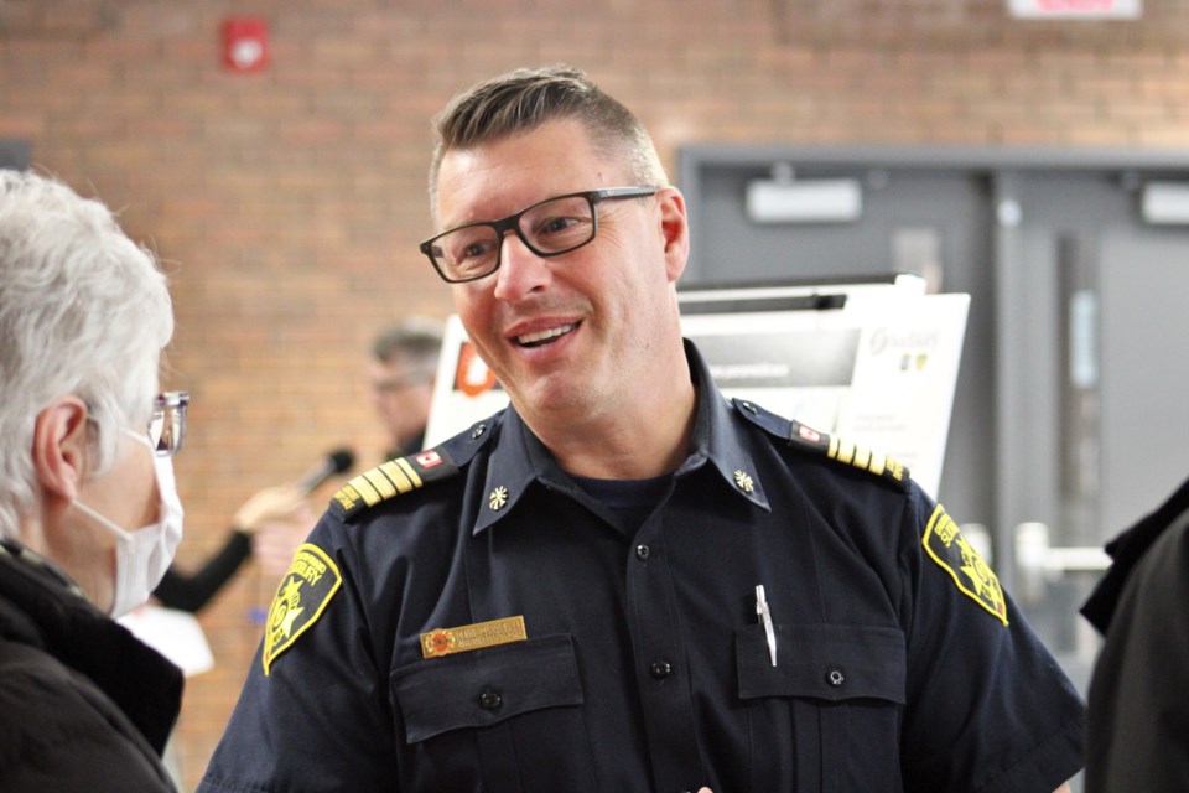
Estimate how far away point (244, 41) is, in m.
5.160
